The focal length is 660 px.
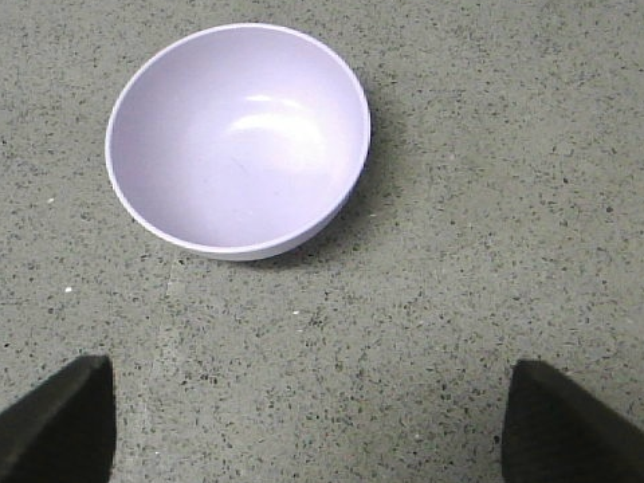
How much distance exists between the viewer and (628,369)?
0.326m

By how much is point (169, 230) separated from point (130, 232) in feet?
0.204

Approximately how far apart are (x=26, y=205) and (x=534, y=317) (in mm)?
292

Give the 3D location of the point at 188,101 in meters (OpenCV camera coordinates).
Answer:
(-0.075, -0.078, 0.371)

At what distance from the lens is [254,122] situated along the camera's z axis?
0.379m

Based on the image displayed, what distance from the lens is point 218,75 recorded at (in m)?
0.370

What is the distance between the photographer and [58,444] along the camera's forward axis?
92 mm

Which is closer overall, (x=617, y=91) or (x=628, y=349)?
(x=628, y=349)

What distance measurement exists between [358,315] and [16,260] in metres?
0.196

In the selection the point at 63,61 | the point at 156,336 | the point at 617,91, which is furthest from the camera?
the point at 63,61

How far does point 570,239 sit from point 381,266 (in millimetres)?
101

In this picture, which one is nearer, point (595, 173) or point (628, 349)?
point (628, 349)

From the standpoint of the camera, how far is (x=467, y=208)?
1.205 ft

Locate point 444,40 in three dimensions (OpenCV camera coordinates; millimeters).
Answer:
(76, -125, 415)

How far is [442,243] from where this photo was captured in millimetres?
360

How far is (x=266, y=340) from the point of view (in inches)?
13.60

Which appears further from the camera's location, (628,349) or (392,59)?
(392,59)

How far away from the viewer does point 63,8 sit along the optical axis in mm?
451

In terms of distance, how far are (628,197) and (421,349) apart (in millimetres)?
141

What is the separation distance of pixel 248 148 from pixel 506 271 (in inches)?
6.19

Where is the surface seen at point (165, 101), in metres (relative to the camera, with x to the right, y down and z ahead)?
(-0.086, -0.077, 0.364)

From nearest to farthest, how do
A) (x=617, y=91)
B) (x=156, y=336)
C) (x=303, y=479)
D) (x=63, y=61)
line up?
(x=303, y=479), (x=156, y=336), (x=617, y=91), (x=63, y=61)

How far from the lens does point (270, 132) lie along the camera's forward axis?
378mm
